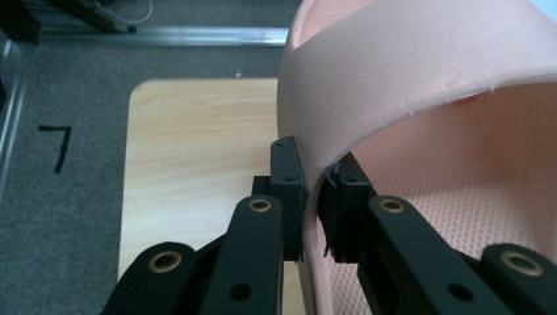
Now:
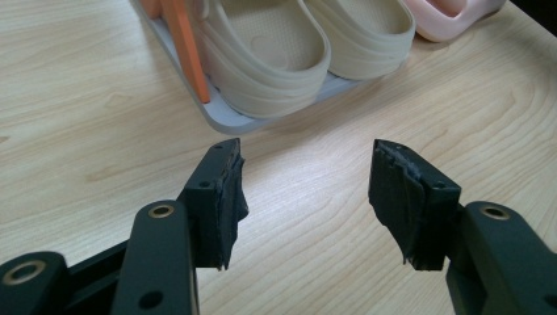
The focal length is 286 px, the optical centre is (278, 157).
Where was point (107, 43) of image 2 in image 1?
hidden
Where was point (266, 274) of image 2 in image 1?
out of view
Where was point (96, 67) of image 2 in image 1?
hidden
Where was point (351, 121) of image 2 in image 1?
out of view
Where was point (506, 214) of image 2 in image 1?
on the gripper
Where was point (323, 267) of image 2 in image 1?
out of view
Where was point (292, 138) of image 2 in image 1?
out of view
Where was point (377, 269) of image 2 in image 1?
out of view
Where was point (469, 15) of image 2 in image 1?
out of view
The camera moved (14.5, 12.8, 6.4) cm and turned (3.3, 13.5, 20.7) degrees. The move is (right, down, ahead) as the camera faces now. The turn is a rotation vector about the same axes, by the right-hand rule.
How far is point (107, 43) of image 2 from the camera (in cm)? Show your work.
Match in image 1: hidden, so can't triangulate
Depth by eye ≈ 25.1 cm
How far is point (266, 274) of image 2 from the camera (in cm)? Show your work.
Match in image 1: out of view, so can't triangulate
Depth by eye ≈ 18.7 cm
